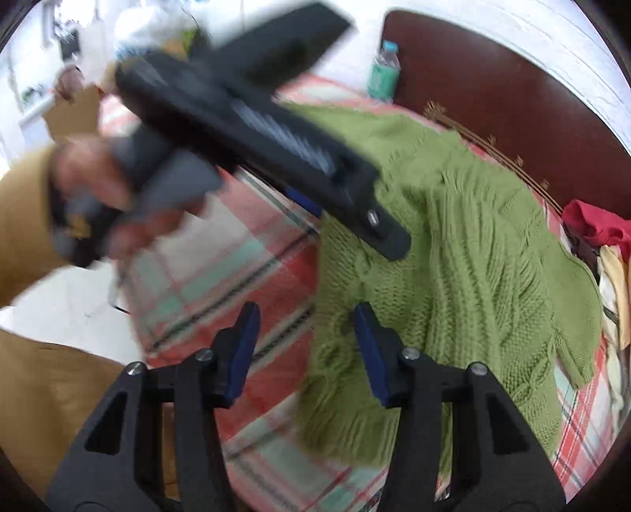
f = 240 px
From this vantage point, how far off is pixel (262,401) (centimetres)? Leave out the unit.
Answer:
12.5
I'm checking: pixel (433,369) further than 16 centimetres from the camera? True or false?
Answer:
false
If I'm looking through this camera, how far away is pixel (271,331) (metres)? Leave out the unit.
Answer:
0.154
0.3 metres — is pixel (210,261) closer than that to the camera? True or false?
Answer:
true
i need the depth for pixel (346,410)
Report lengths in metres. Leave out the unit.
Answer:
0.106
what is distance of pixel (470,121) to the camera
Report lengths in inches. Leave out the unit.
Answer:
14.6
